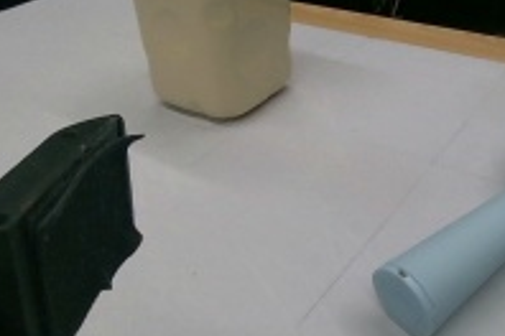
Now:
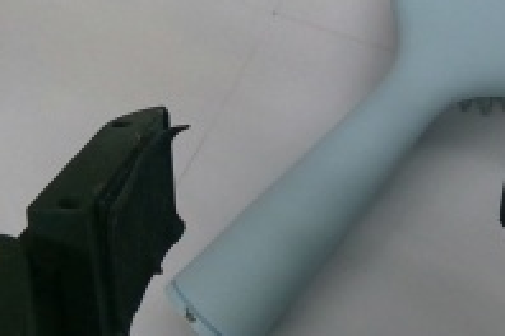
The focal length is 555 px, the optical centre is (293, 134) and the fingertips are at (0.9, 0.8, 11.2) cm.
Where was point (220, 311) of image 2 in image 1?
[423, 274]
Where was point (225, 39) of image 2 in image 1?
[397, 173]
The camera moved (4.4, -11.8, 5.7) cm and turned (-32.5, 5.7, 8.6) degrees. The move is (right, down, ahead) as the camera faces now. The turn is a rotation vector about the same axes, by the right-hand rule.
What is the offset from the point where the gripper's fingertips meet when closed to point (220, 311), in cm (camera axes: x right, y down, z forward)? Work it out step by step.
Same point in image 1: (423, 274)
Lens distortion: small
Without the rotation = (423, 274) rotated by (32.5, -5.7, -8.6) degrees = (363, -66)
Parallax in y = -66 − 311 = -377 px
Pixels from centre = -66 − 134 = -200 px
Depth = (focal length × move down − pixels from centre × move ahead) ÷ parallax = (555 × (-11.8) − (-200) × 5.7) ÷ (-377) = (-6549 − (-1140)) ÷ (-377) = -5409 ÷ (-377) = 14.3 cm
Right of the camera = (x − centre x) × depth ÷ focal length = (220 − 293) × 14.3 ÷ 555 = -1.9 cm
Down from the camera = (y − centre y) × depth ÷ focal length = (311 − 134) × 14.3 ÷ 555 = 4.6 cm
Offset = (right, down, depth) − fingertips = (-1.9, 4.6, 14.3) − (0.9, 0.8, 11.2) = (-2.8, 3.8, 3.1) cm
Between the fingers? no
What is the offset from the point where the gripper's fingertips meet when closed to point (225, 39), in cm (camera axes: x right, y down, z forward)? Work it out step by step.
Same point in image 1: (397, 173)
Lens distortion: small
Without the rotation = (397, 173) rotated by (32.5, -5.7, -8.6) degrees = (329, -179)
Parallax in y = -179 − 39 = -218 px
Pixels from centre = -179 − 134 = -313 px
Depth = (focal length × move down − pixels from centre × move ahead) ÷ parallax = (555 × (-11.8) − (-313) × 5.7) ÷ (-218) = (-6549 − (-1784.1)) ÷ (-218) = -4764.9 ÷ (-218) = 21.9 cm
Right of the camera = (x − centre x) × depth ÷ focal length = (225 − 293) × 21.9 ÷ 555 = -2.7 cm
Down from the camera = (y − centre y) × depth ÷ focal length = (39 − 134) × 21.9 ÷ 555 = -3.7 cm
Offset = (right, down, depth) − fingertips = (-2.7, -3.7, 21.9) − (0.9, 0.8, 11.2) = (-3.6, -4.5, 10.7) cm
Between the fingers? no
